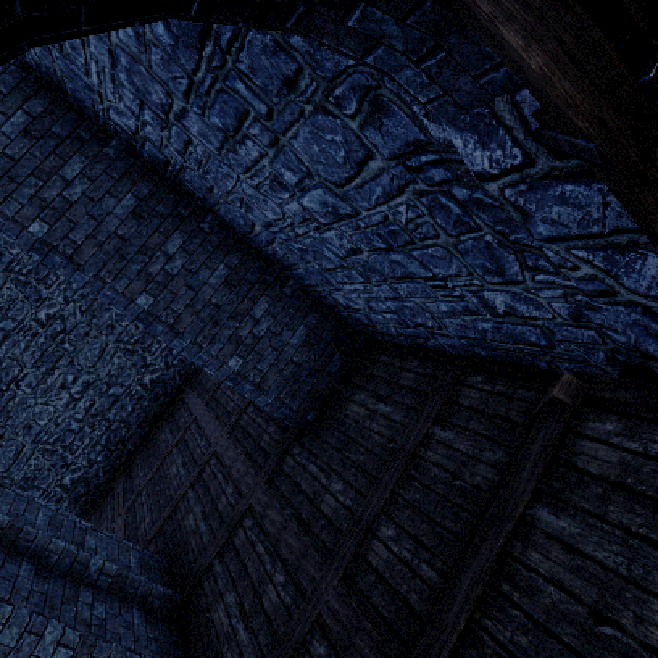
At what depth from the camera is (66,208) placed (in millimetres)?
6870

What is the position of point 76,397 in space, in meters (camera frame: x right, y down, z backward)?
(-7.40, 1.96, -16.57)

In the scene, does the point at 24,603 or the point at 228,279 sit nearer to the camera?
the point at 24,603

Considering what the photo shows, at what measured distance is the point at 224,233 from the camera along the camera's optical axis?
758 centimetres

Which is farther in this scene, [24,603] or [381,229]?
[24,603]

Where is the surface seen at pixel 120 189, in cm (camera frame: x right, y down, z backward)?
(-271, -187, -706)

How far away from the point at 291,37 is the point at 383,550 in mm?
4532

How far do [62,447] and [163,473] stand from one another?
17.6 ft

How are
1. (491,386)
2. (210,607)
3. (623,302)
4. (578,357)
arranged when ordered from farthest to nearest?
1. (210,607)
2. (491,386)
3. (578,357)
4. (623,302)

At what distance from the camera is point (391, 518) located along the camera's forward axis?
538 cm

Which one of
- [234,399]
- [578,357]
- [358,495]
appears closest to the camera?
[578,357]

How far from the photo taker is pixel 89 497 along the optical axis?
16.9 m

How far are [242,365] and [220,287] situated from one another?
3.86 feet

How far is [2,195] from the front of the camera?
21.7ft

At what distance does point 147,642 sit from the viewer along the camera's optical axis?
6866 mm

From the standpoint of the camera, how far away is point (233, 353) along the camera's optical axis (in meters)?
7.75

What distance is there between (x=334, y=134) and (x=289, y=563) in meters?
5.08

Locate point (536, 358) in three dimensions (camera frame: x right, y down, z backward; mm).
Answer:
(1954, 271, -4667)

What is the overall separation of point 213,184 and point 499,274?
12.5 feet

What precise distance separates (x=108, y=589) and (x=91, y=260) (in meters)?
4.33

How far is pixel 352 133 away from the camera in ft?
10.5

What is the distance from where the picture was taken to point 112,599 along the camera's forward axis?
7.31m

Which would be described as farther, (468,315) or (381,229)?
(468,315)
